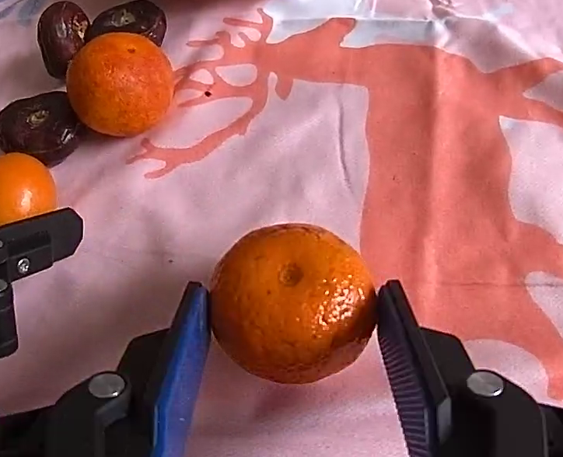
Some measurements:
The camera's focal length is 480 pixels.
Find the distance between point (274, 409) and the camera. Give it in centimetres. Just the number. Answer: 13.3
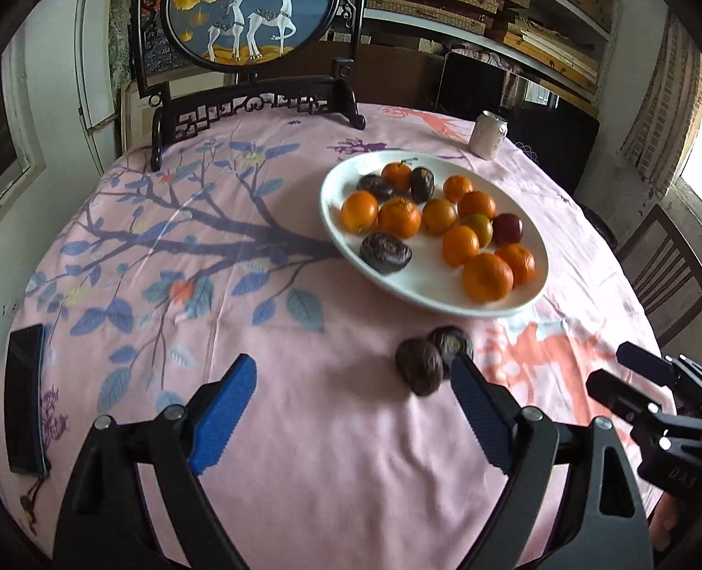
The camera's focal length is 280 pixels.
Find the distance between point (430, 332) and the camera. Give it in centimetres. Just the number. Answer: 19.9
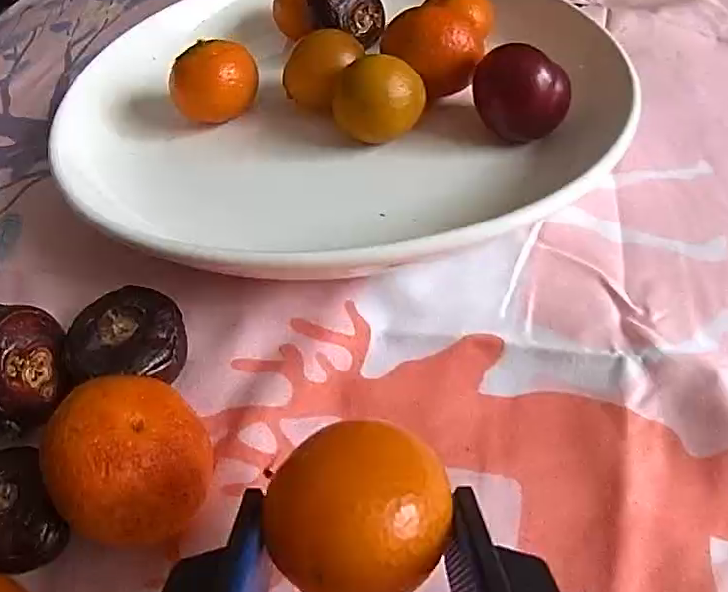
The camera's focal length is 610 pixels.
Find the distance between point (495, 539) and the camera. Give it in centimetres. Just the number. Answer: 14.6
